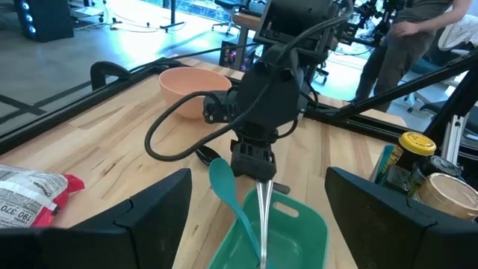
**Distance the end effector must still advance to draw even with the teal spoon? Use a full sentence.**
Along where the gripper points, the separation between its tips and the teal spoon is 6.9 in.

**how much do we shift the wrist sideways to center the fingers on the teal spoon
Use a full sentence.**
For the fingers to line up with the teal spoon, the hand should shift 1.4 in to the left.

